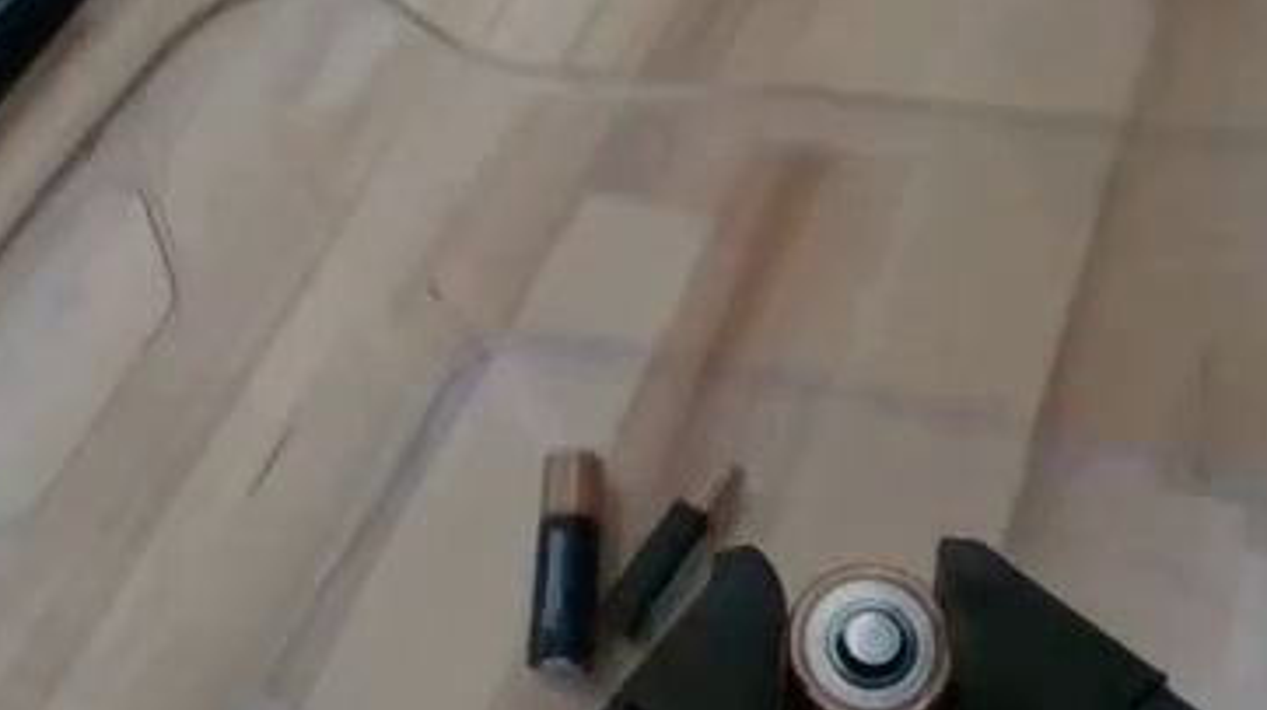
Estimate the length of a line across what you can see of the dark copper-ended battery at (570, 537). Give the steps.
Real span ≈ 4.8 cm
Endpoints: (558, 669), (579, 453)
Apparent span = √((579 − 558)² + (669 − 453)²) = 217 px
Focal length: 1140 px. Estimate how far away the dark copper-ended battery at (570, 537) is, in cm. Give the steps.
Depth = focal length × real span ÷ apparent span = 1140 × 4.8 ÷ 217 = 25.2 cm
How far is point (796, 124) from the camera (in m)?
0.31
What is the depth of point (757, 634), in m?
0.09
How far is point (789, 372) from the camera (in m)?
0.27
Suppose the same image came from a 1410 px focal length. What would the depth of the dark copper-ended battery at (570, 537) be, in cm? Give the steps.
Depth = focal length × real span ÷ apparent span = 1410 × 4.8 ÷ 217 = 31.2 cm
